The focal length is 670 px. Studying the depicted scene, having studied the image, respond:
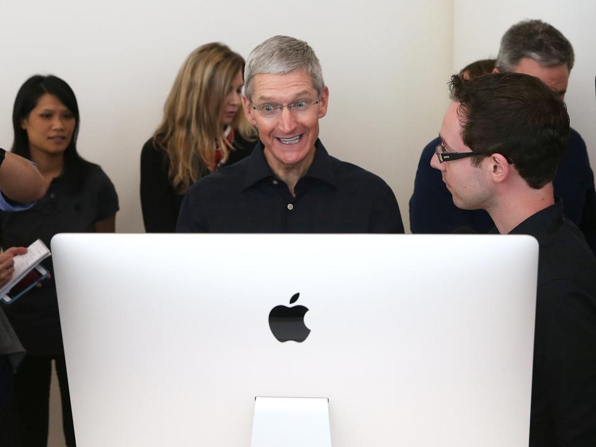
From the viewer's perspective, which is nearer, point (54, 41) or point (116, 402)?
point (116, 402)

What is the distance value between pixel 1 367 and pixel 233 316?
0.93 meters

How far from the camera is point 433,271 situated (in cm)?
110

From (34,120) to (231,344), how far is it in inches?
84.7

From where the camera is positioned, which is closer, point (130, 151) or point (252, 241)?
point (252, 241)

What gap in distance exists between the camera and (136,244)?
3.73ft

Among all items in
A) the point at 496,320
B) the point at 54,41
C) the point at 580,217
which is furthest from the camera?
the point at 54,41

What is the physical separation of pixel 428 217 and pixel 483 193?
3.09 feet

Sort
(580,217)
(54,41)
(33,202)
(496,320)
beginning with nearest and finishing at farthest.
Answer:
(496,320) → (33,202) → (580,217) → (54,41)

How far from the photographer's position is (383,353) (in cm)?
112

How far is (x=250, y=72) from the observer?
6.31 feet

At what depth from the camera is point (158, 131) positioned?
122 inches

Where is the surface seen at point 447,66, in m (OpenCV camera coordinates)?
(0.88, -0.92, 3.94)

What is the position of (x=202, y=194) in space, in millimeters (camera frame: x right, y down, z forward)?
(-289, -89, 2033)

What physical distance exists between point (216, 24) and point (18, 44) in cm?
102

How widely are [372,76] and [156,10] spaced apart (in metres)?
1.24

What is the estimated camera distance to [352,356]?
3.69 ft

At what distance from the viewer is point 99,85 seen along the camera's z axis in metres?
3.58

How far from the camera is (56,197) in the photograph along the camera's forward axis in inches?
113

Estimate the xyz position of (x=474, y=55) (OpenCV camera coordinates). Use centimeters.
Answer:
(98, -93, 373)

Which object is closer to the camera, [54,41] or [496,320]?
[496,320]

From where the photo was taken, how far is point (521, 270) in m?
1.10

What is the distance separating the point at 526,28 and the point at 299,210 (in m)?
1.27
